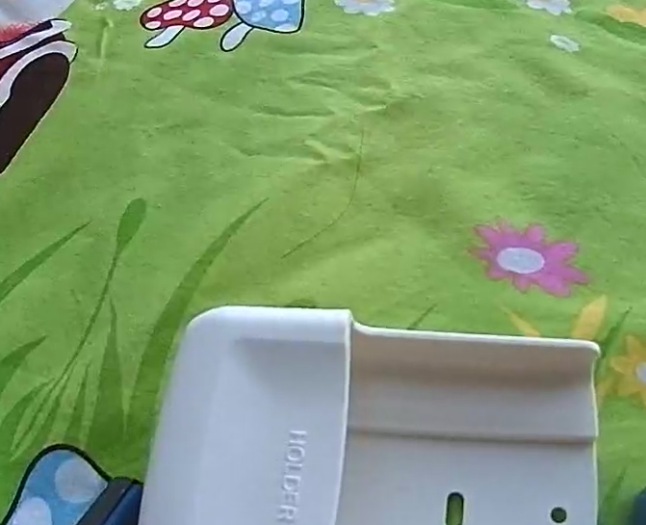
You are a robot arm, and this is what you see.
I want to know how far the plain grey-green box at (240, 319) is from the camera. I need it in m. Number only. plain grey-green box not visible
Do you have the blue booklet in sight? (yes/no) no
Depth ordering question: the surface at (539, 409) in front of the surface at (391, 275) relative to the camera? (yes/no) yes
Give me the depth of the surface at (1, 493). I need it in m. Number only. 0.117
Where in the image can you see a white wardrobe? no white wardrobe in view
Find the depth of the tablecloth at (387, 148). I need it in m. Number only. 0.156
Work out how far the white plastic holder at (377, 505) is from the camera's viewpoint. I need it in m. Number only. 0.108
